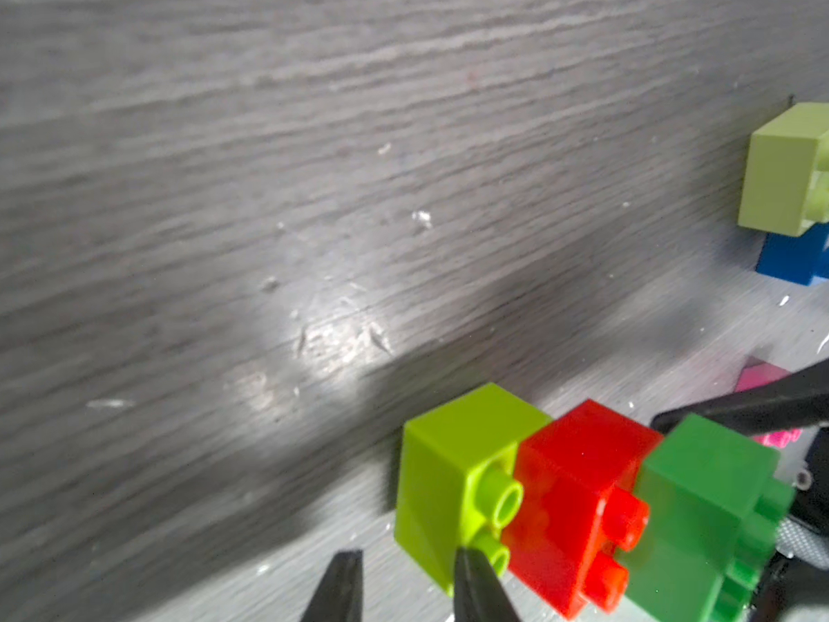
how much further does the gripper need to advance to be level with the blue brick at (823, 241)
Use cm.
Something like 10.0 centimeters.
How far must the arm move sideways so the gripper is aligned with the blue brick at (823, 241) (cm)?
15.5 centimeters to the right, more or less.
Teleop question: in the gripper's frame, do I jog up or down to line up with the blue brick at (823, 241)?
It's up in the gripper's frame.
